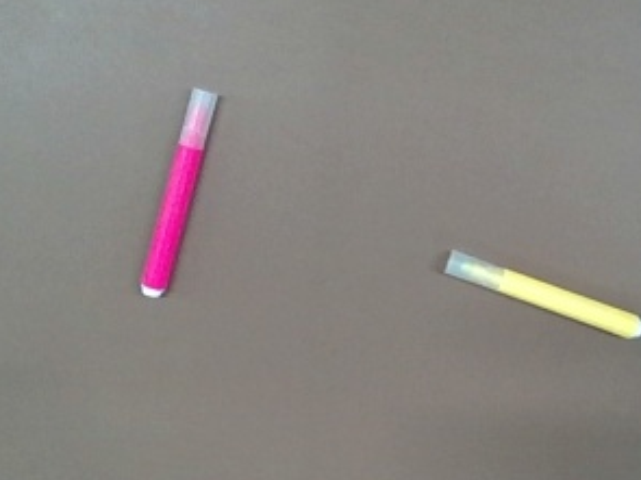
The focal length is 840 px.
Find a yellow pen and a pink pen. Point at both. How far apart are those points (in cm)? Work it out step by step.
Yellow pen: pixel (463, 268), depth ≈ 53.3 cm
Pink pen: pixel (183, 170), depth ≈ 51.6 cm
Difference across the image ≈ 18.4 cm
Depth difference = 53.3 - 51.6 = 1.7 cm
Straight-line distance = √(difference across the image² + depth difference²) = √(18.4² + 1.7²) = 18.5 cm
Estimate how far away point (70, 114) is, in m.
0.520
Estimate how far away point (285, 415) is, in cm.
55.5
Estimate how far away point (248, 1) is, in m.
0.508
